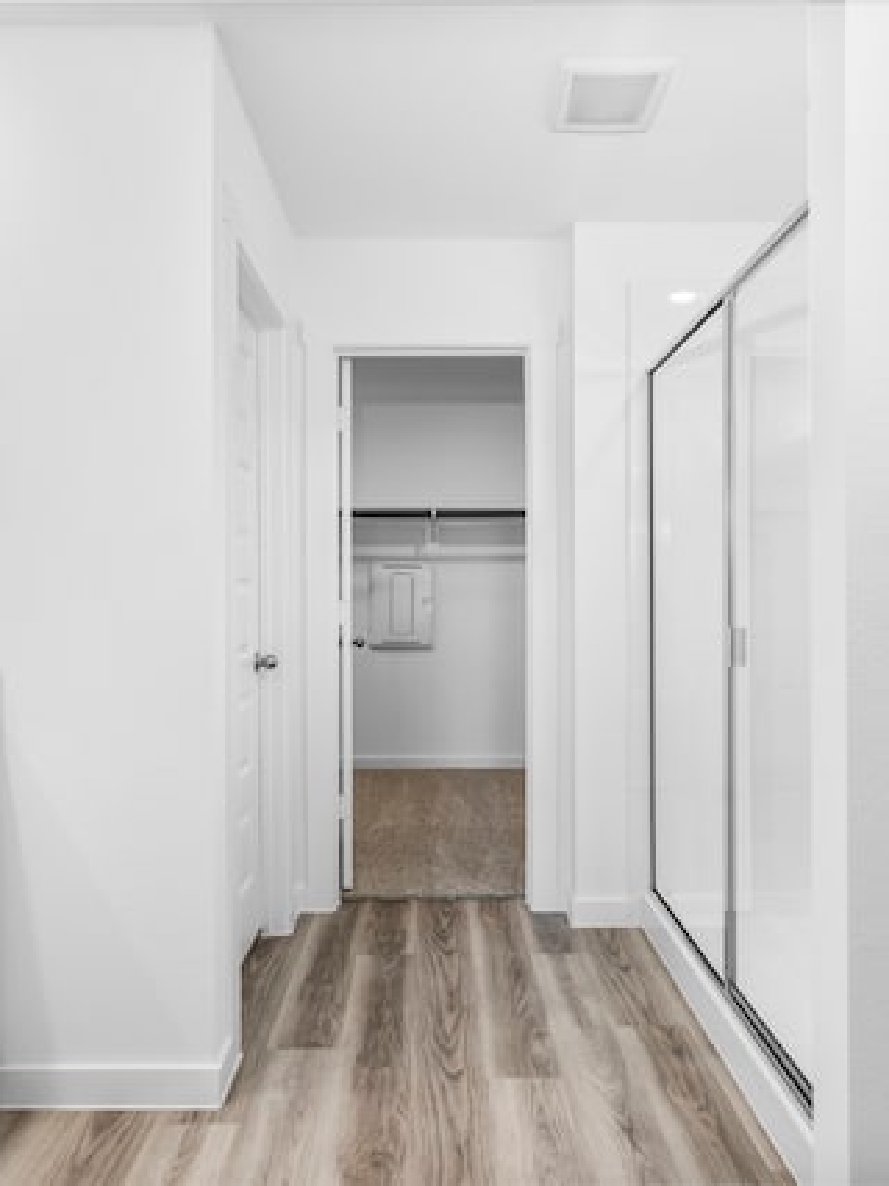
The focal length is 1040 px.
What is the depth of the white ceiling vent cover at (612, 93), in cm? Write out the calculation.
Edge pixels: (558, 96), (661, 98)
True size ≈ 26.6 cm
Size in the image = √((661 − 558)² + (98 − 96)²) = 103 px
Depth = focal length × true size / size in the image = 1040 × 26.6 / 103 = 268.6 cm
